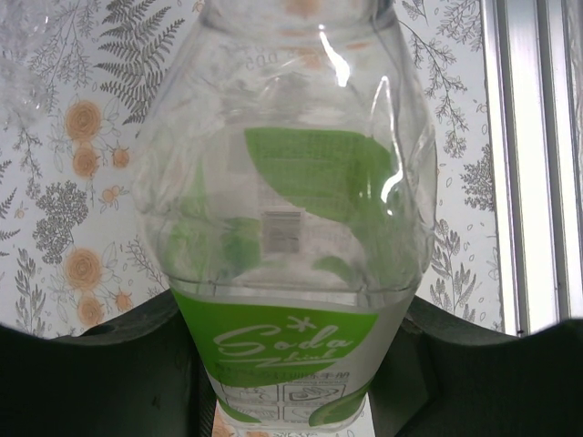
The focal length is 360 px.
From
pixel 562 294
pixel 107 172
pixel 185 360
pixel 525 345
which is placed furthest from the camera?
pixel 107 172

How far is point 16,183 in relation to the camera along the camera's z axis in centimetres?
36.5

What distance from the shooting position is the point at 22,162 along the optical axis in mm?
364

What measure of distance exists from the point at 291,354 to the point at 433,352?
0.032 metres

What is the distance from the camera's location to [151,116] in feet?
1.095

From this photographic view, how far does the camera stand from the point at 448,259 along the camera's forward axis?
0.292 m

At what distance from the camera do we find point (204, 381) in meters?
0.107

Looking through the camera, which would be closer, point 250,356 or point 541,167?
point 250,356

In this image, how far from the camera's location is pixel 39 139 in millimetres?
361

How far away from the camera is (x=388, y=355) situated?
90mm

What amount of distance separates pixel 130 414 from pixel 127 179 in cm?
31.3

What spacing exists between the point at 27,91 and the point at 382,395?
436 mm

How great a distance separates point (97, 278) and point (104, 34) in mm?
241

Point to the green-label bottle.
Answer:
[291, 228]

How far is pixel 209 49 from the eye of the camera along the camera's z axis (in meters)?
0.324

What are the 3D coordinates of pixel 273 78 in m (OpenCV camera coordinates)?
(-0.012, -0.122, 0.310)

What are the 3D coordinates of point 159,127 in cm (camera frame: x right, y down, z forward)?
(-11.8, -8.4, 32.8)

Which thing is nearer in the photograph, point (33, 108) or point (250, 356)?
point (250, 356)
